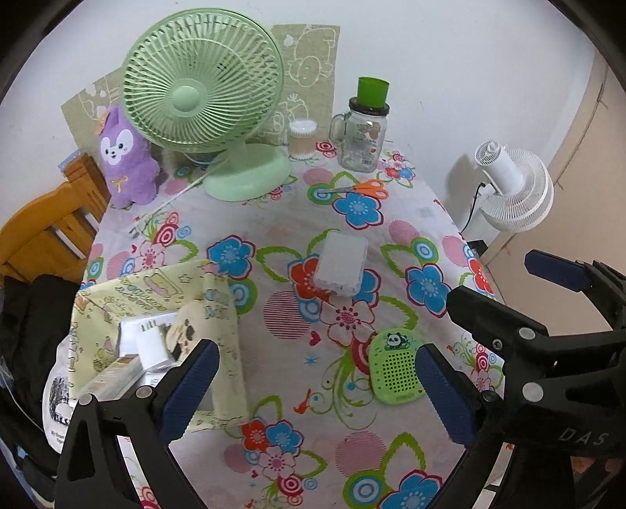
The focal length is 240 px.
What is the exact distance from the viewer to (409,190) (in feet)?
1.389

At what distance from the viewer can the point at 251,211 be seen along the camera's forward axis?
37.7 centimetres

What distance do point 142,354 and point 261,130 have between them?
0.476m

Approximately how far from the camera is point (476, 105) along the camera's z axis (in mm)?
444

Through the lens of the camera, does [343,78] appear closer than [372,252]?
No

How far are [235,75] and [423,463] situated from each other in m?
0.482

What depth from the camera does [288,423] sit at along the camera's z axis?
22.6 cm

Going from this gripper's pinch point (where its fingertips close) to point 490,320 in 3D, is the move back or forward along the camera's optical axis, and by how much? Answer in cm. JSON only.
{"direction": "back", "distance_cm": 5.5}

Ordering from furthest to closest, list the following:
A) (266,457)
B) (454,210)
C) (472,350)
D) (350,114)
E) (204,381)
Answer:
1. (454,210)
2. (350,114)
3. (472,350)
4. (266,457)
5. (204,381)

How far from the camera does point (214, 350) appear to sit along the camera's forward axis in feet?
0.348

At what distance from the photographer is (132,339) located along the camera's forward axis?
0.816 feet

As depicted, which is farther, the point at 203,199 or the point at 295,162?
the point at 295,162

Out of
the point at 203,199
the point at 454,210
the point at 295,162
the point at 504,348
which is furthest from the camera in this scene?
the point at 454,210

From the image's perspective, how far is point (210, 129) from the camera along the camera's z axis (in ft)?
0.768

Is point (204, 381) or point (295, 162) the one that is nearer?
point (204, 381)

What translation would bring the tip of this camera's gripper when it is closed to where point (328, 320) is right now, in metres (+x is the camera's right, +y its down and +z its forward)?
(0.016, 0.023, 0.158)

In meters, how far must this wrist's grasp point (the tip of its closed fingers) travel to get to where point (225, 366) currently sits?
0.097

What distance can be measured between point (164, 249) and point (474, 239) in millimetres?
1457

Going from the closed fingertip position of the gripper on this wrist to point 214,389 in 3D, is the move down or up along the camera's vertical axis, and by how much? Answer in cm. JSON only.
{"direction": "down", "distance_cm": 5.4}

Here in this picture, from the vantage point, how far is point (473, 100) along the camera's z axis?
0.432 m

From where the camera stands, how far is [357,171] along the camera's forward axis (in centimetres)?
44.0

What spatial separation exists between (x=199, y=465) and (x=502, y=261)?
5.025ft

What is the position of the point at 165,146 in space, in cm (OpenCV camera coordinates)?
(-21.4, -18.2, 25.9)

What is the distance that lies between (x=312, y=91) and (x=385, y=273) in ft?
1.301

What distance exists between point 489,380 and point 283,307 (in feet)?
1.008

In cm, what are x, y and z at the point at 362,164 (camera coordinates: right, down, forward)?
(8.9, -20.7, 42.0)

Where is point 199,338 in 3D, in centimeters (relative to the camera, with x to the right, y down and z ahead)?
(-11.8, 6.7, 21.9)
